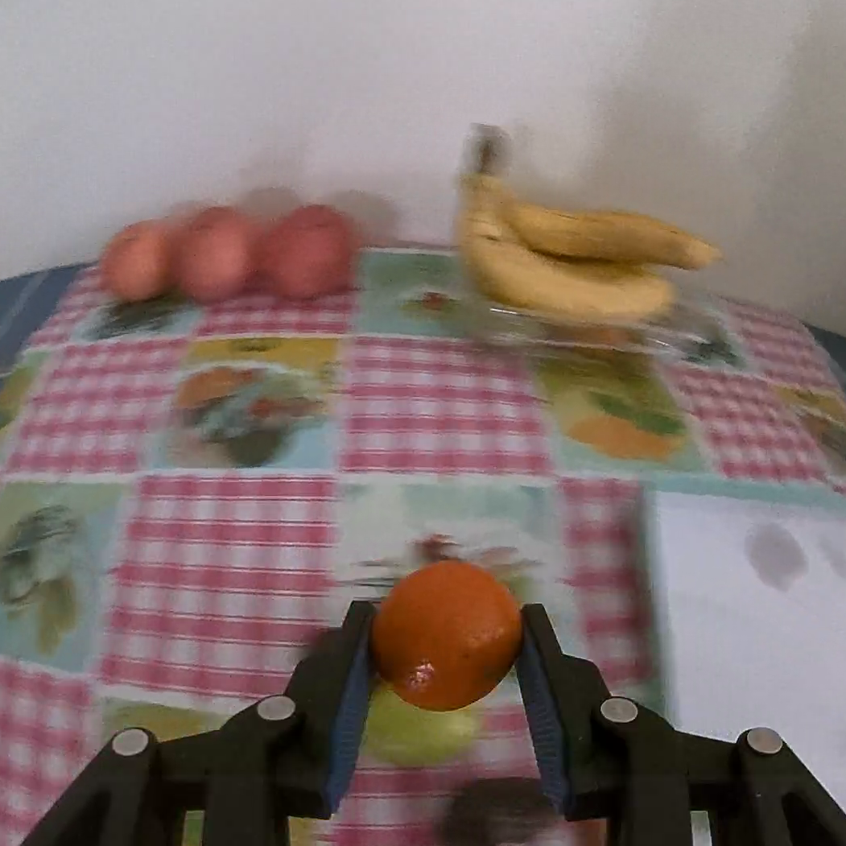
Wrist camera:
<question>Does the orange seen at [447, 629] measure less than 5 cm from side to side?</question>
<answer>yep</answer>
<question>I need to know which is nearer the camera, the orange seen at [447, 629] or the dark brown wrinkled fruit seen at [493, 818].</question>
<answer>the orange</answer>
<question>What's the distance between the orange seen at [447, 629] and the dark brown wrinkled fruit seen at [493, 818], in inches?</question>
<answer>4.6 in</answer>
